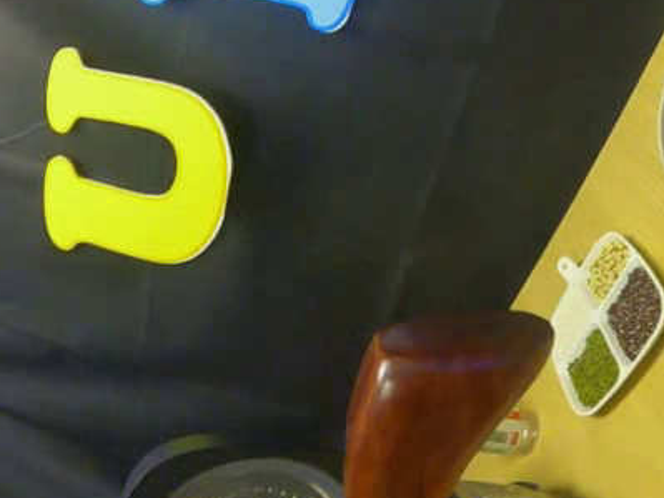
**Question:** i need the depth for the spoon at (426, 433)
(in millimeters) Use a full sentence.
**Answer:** Measured from the camera, the spoon at (426, 433) is 84 millimeters away.

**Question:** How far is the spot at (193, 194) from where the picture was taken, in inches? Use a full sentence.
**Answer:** The camera sees the spot at (193, 194) at a depth of 28.7 inches.

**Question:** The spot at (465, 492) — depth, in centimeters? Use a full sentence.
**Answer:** The distance between the lens and the spot at (465, 492) is 36.9 centimeters.

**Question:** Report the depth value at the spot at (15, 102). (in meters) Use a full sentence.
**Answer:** The z-distance from the camera to the spot at (15, 102) is 0.721 meters.

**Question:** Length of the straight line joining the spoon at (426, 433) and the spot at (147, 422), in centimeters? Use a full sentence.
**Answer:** The segment joining the spoon at (426, 433) and the spot at (147, 422) has a length of 102.0 centimeters.

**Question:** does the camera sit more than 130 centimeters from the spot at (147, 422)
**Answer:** No.

